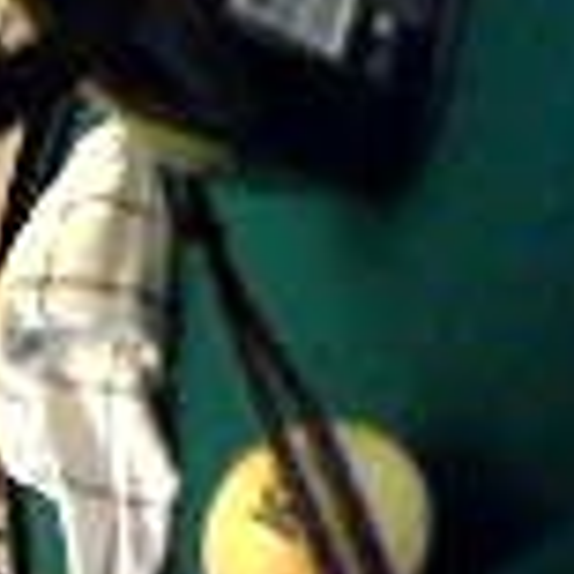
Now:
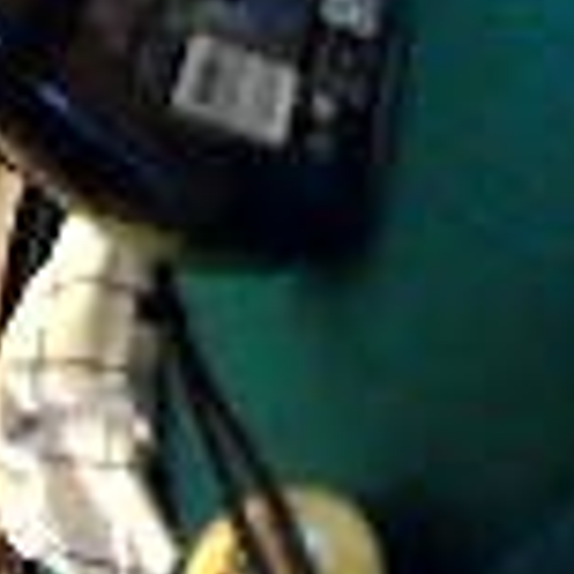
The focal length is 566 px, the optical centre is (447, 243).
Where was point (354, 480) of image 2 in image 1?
[402, 421]
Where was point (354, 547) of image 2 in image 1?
[404, 492]
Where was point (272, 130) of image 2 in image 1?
[330, 42]
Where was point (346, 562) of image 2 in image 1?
[396, 508]
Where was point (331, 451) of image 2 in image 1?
[378, 388]
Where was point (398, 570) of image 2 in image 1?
[446, 520]
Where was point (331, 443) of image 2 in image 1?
[378, 380]
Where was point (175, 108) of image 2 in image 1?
[230, 7]
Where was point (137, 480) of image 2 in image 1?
[141, 407]
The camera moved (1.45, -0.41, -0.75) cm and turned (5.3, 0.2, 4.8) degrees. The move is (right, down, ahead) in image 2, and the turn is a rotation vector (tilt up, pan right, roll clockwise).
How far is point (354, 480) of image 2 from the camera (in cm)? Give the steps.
Match in image 1: (402, 421)
Lens distortion: too large to triangulate
Depth ≈ 15.6 cm
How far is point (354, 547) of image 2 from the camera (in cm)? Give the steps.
Match in image 1: (404, 492)
Lens distortion: too large to triangulate
Depth ≈ 10.8 cm
